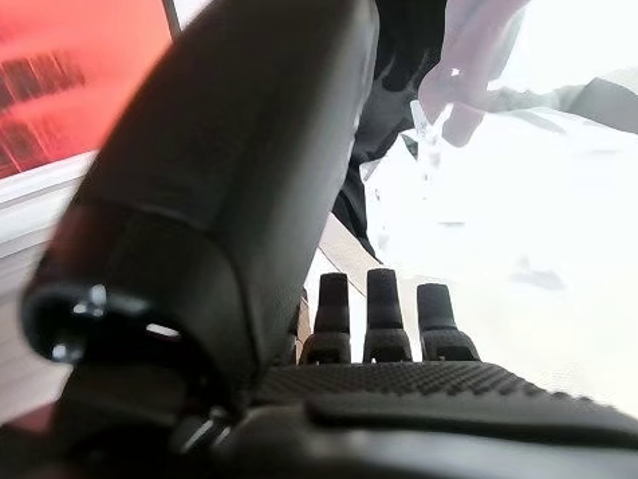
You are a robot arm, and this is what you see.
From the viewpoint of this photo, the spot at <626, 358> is 314 millimeters away.
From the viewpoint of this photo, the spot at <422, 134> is 334 millimeters away.
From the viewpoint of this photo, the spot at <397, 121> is 370 millimeters away.
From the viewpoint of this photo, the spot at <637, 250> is 286 millimeters away.
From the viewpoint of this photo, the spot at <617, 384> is 328 millimeters away.
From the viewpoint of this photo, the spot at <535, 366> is 394 millimeters away.
